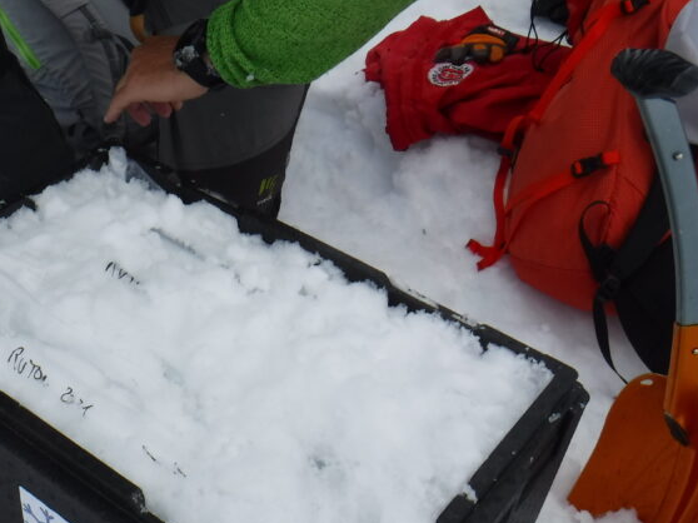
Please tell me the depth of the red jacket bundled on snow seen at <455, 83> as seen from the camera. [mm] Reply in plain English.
The distance from the camera to the red jacket bundled on snow seen at <455, 83> is 1845 millimetres.
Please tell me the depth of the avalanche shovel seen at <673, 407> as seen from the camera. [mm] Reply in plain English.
The distance from the camera to the avalanche shovel seen at <673, 407> is 1294 millimetres.
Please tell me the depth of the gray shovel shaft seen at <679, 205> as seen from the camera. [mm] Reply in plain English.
The distance from the camera to the gray shovel shaft seen at <679, 205> is 1230 millimetres.
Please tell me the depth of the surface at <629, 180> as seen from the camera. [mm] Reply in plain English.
The distance from the camera to the surface at <629, 180> is 1564 millimetres.
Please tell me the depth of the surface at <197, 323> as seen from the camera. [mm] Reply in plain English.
The distance from the camera to the surface at <197, 323> is 1205 millimetres.
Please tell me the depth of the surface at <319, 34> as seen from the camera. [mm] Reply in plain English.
The distance from the camera to the surface at <319, 34> is 1283 millimetres.
